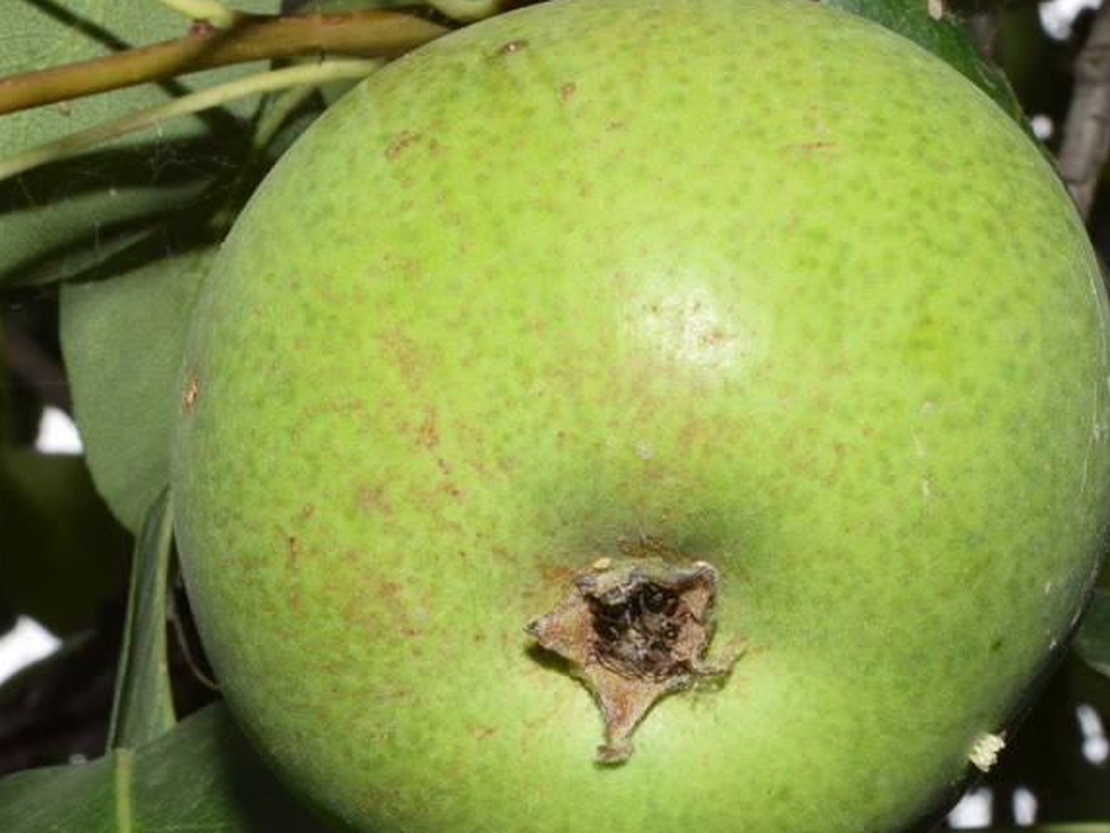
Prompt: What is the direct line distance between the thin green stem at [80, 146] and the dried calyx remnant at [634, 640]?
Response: 0.07 metres

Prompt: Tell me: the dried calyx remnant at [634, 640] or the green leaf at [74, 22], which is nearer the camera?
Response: The dried calyx remnant

